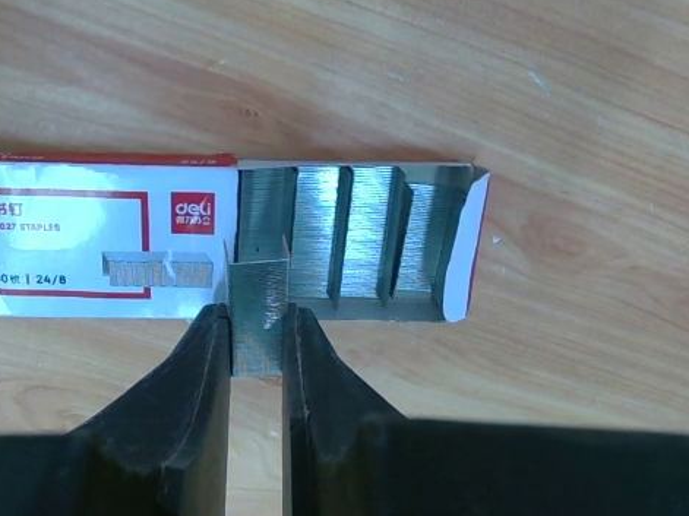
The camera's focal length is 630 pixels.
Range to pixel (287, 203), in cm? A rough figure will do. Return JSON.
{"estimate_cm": 15}
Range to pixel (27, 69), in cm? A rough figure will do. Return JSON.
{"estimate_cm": 13}
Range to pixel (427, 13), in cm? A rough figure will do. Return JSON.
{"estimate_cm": 14}
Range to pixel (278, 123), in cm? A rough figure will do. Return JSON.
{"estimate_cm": 15}
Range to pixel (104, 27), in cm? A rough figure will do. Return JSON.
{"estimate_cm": 13}
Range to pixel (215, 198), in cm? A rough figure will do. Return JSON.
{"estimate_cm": 14}
